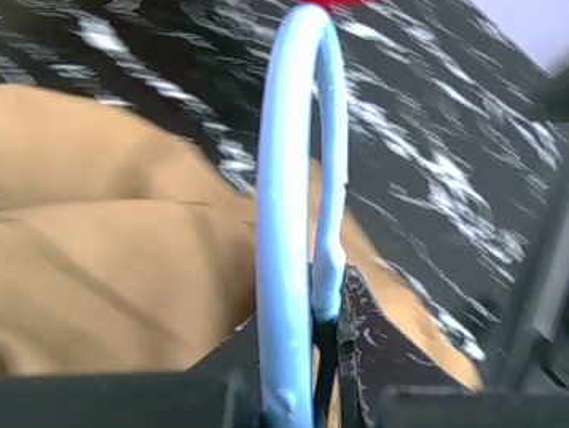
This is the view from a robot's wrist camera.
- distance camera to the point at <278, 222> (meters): 0.067
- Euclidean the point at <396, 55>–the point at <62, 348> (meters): 0.410
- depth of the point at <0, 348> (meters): 0.288
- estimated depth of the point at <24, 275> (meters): 0.319
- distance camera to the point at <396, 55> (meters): 0.577
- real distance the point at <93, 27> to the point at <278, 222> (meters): 0.415
